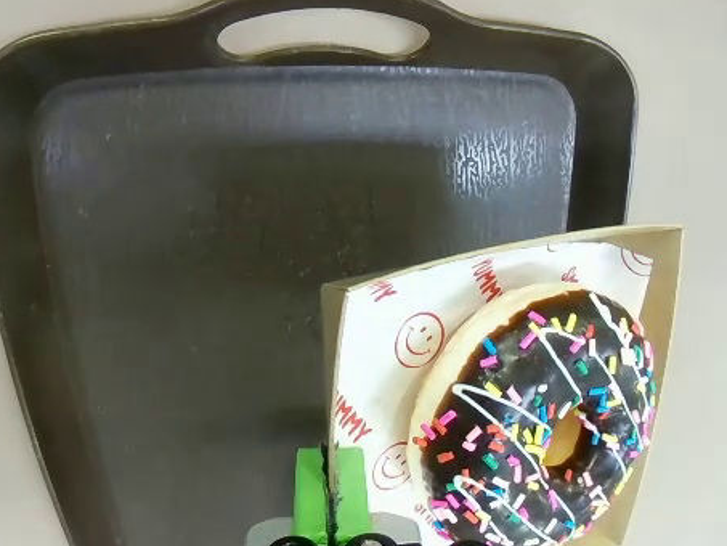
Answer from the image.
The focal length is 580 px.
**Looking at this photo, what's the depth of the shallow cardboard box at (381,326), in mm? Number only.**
152

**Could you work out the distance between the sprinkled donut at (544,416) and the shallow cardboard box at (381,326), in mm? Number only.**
55

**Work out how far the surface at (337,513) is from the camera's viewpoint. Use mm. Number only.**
114

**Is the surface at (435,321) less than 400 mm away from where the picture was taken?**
yes

